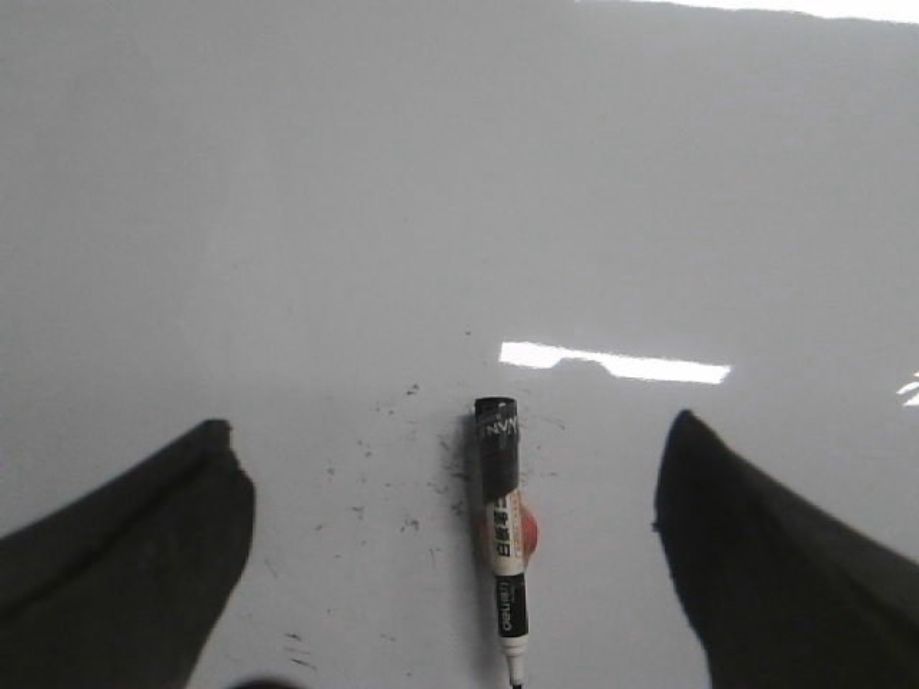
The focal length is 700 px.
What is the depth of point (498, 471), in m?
0.34
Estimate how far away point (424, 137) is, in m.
0.39
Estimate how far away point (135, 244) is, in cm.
39.2
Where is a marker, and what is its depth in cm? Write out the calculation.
Location: (496, 412)
Edges: (488, 544), (522, 541)
Span in pixels = sqrt((522 - 488)^2 + (544 - 541)^2) = 34 px
Actual span: about 1.6 cm
Depth = focal length * actual span / span in pixels = 700 * 1.6 / 34 = 32.9 cm
